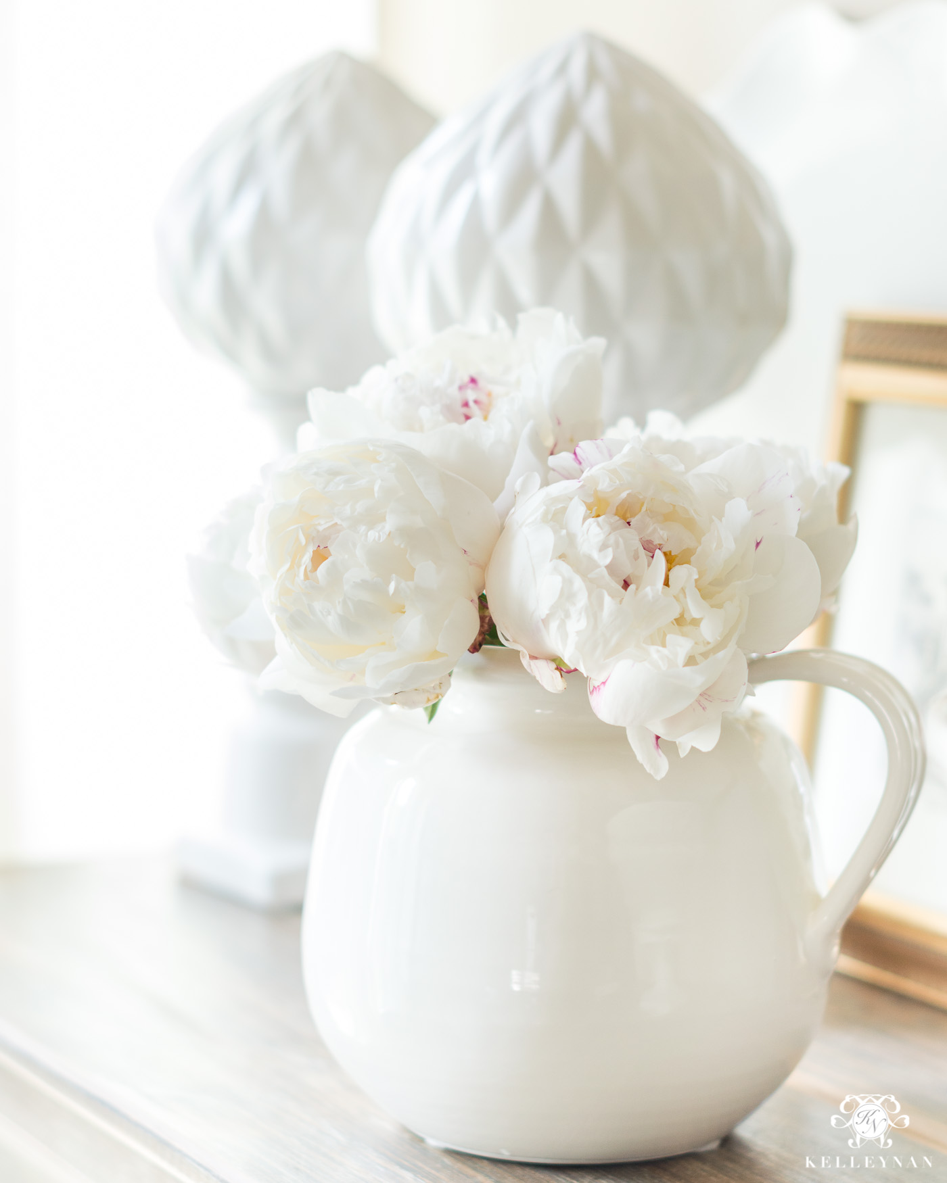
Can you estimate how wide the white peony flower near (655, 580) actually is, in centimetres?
Around 10.8cm.
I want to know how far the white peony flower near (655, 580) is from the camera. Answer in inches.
Around 25.0in.
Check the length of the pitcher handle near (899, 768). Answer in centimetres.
Around 11.2cm.
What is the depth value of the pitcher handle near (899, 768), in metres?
Around 0.745m.
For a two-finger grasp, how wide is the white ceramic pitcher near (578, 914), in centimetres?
Around 22.6cm.
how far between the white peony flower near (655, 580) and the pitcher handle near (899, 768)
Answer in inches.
Around 6.5in.
